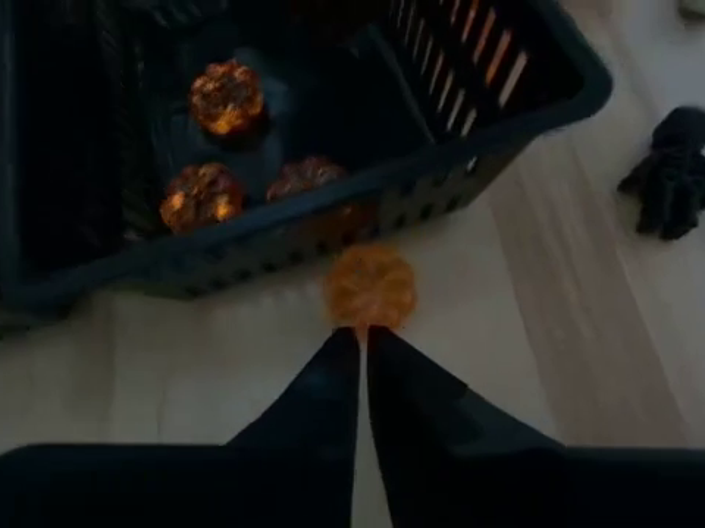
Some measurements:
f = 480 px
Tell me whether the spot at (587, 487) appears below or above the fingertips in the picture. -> The spot at (587, 487) appears below the fingertips in the picture.
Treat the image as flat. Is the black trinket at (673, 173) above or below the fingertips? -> The black trinket at (673, 173) appears above the fingertips in the image.
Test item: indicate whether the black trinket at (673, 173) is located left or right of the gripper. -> Right.
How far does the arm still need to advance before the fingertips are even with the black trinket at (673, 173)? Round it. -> 1 inch.
